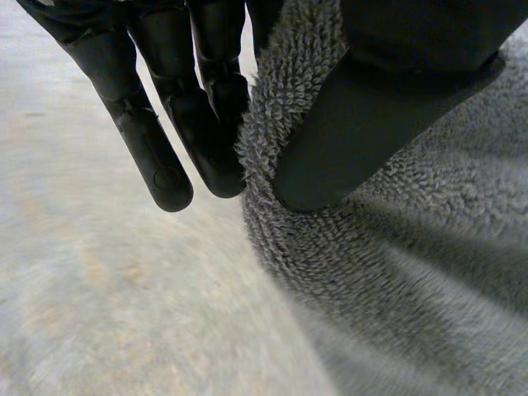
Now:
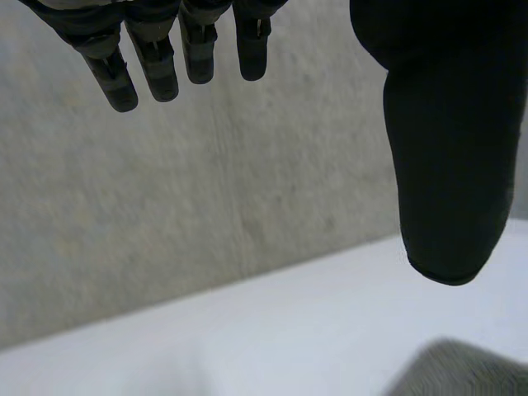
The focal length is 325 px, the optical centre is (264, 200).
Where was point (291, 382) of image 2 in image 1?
out of view
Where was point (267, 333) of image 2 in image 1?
out of view
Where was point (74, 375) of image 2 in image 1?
out of view
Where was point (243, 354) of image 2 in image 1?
out of view
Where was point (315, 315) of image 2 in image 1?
out of view
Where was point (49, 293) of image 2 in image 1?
out of view
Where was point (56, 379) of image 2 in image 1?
out of view
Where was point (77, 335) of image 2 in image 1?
out of view
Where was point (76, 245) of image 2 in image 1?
out of view
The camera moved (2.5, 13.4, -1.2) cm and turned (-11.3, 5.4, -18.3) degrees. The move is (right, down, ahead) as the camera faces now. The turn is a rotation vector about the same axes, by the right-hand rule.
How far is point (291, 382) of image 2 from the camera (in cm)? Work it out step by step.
In image 1: out of view, so can't triangulate
Depth by eye ≈ 38.0 cm
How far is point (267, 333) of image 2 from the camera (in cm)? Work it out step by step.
In image 1: out of view, so can't triangulate
Depth by eye ≈ 46.9 cm
